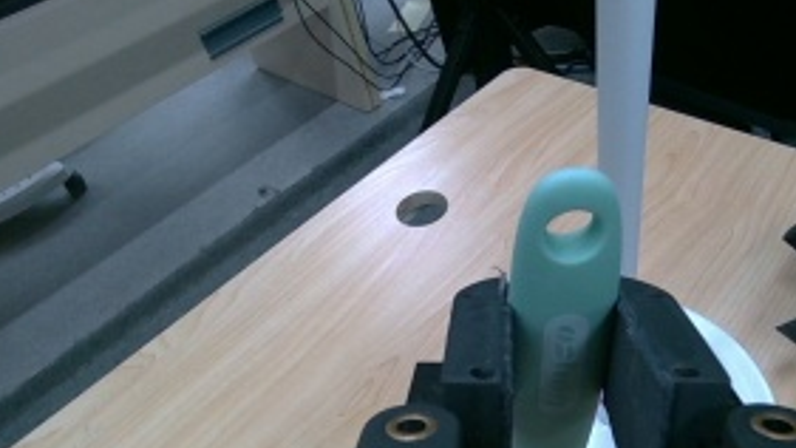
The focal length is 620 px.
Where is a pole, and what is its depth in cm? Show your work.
Position in the image: (627, 94)
Edge pixels: (599, 114), (647, 114)
Span in the image = 647 − 599 = 48 px
Actual span ≈ 1.7 cm
Depth = focal length × actual span / span in the image = 620 × 1.7 / 48 = 22.0 cm
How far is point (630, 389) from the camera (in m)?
0.090
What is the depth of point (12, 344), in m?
1.386
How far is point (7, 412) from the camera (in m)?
1.260
